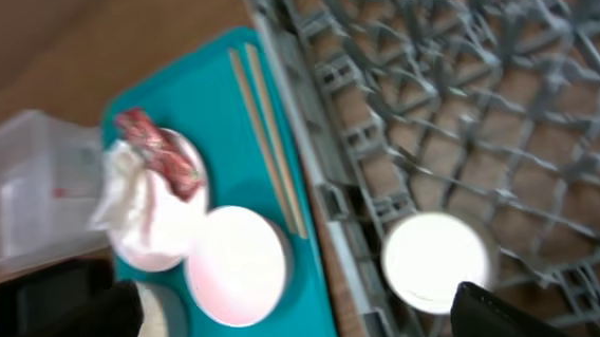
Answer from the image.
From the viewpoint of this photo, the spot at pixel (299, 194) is 14.5 in away.
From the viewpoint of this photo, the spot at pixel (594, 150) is 10.2 in away.
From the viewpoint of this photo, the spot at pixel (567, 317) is 10.1 in away.
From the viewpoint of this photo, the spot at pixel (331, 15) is 14.3 in away.
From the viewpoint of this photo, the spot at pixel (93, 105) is 22.1 in away.
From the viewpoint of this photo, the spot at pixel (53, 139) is 17.5 in away.
